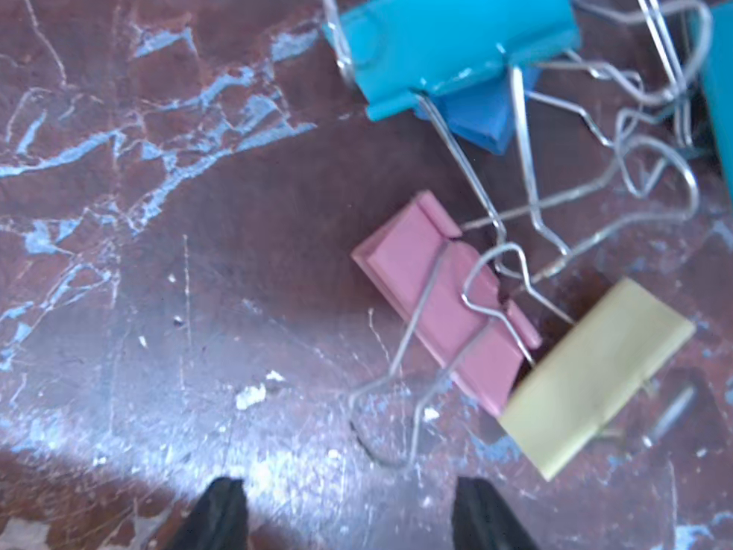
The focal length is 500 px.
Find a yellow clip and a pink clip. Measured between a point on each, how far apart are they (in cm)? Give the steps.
Yellow clip: pixel (598, 376), depth ≈ 12.8 cm
Pink clip: pixel (447, 302), depth ≈ 13.2 cm
Offset in the image plane ≈ 4.2 cm
Depth offset = 13.2 − 12.8 = 0.4 cm
Total distance = √(offset in the image plane² + depth offset²) = √(4.2² + 0.4²) = 4.2 cm
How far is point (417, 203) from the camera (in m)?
0.133
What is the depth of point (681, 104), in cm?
13.9
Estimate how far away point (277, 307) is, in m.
0.141
